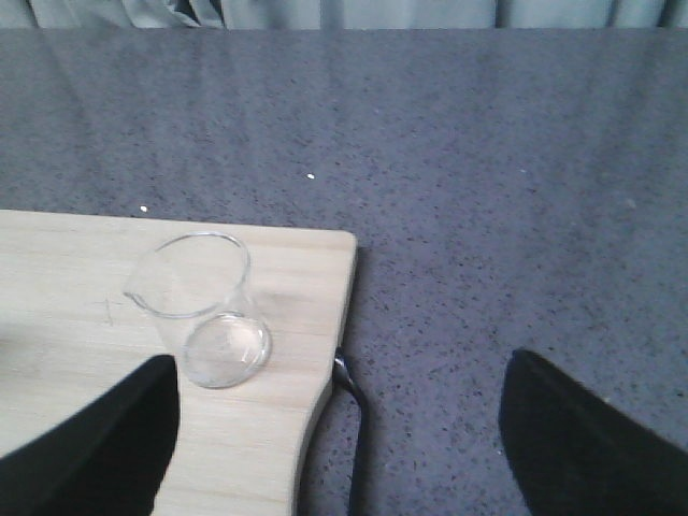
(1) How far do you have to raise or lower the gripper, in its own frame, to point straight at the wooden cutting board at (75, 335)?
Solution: Down by 6.9 centimetres
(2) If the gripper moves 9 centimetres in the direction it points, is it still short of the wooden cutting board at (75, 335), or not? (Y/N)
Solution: Y
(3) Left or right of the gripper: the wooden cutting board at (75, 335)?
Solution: Left
